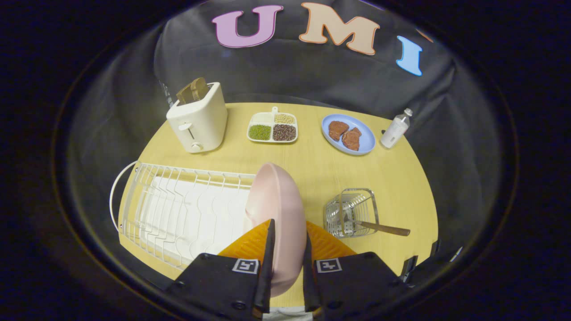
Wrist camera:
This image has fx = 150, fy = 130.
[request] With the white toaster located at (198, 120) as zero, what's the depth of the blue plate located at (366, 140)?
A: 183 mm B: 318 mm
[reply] A: 183 mm
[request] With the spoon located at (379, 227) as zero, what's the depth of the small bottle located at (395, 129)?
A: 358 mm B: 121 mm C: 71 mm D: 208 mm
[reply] D: 208 mm
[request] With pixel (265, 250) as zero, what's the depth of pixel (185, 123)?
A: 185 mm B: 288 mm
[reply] A: 185 mm
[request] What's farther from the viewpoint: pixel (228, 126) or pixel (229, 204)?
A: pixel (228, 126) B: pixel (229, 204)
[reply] A: pixel (228, 126)
